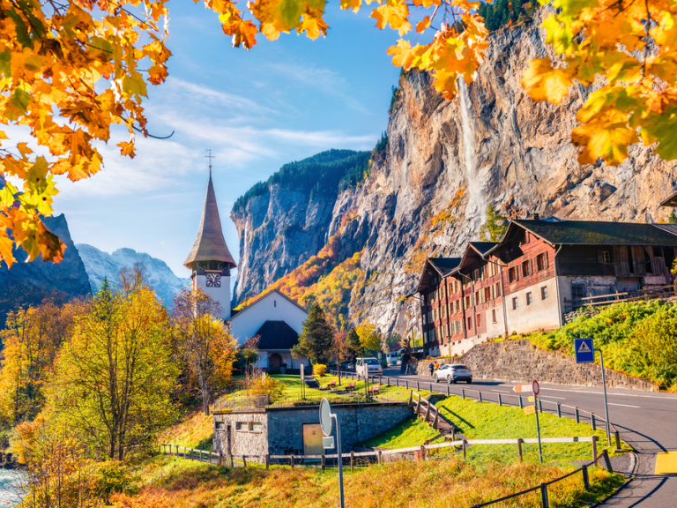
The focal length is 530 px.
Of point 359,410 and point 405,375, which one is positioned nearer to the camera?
point 359,410

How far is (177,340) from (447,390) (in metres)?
25.3

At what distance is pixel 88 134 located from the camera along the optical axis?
318cm

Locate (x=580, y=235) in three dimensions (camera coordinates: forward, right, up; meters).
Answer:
(40.47, 18.63, 1.45)

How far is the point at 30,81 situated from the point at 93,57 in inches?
16.0

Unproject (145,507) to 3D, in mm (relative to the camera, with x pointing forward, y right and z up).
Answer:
(18675, -6840, -8968)

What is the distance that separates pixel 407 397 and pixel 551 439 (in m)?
16.8

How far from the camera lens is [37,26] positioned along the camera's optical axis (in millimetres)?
2698

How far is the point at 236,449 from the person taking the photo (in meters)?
32.5

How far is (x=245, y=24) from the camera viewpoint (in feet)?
11.5

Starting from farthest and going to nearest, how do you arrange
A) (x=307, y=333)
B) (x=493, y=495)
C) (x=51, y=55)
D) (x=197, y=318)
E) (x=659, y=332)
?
(x=307, y=333) → (x=197, y=318) → (x=659, y=332) → (x=493, y=495) → (x=51, y=55)

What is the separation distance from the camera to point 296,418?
2995cm

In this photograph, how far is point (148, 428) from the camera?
31683mm

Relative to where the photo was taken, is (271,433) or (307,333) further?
(307,333)

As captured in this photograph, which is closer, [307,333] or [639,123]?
[639,123]

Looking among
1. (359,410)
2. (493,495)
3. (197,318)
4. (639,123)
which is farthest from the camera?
(197,318)

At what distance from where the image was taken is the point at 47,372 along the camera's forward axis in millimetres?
46883

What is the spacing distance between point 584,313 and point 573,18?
122 feet

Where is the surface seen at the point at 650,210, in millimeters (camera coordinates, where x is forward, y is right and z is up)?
(67917, 40295, 5626)

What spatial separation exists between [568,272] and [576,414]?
23.9 meters

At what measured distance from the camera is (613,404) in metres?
21.1

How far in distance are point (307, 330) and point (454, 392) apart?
34.8 m

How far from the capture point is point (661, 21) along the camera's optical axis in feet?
8.18
